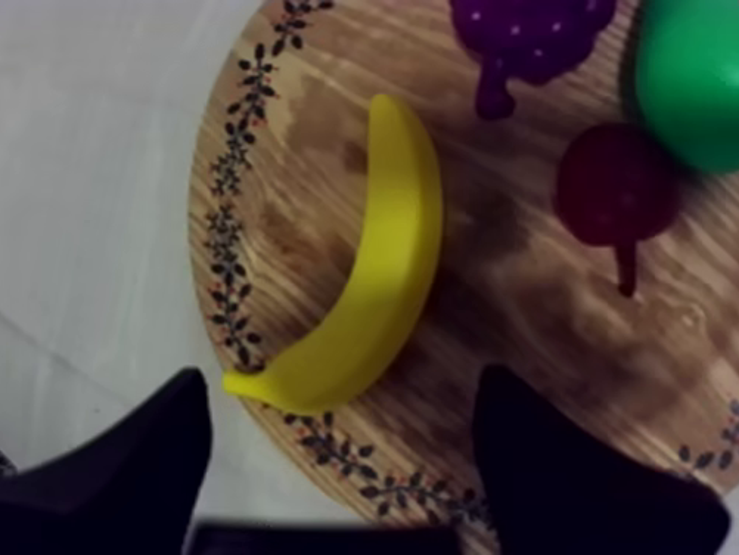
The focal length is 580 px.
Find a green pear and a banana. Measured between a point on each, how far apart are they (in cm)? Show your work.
Green pear: pixel (713, 80), depth ≈ 15.2 cm
Banana: pixel (391, 257), depth ≈ 21.5 cm
Offset in the image plane ≈ 11.6 cm
Depth offset = 21.5 − 15.2 = 6.3 cm
Total distance = √(offset in the image plane² + depth offset²) = √(11.6² + 6.3²) = 13.2 cm
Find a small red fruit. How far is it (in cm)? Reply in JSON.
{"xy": [617, 179], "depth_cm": 17.8}
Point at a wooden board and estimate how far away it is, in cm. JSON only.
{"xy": [562, 347], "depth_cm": 22.7}
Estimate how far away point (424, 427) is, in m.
0.245
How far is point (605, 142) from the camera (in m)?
0.181
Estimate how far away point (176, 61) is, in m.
0.290
